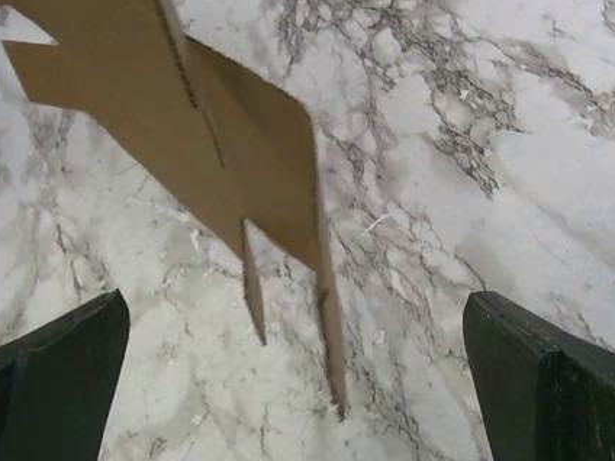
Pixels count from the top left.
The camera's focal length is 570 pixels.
Estimate depth: point (168,458). Use millimeters. 345 millimeters
Under 200 millimeters from the camera, point (79,337)? Return a boolean. True
What depth does the camera see point (334,26) at? Use millimeters. 486 millimeters
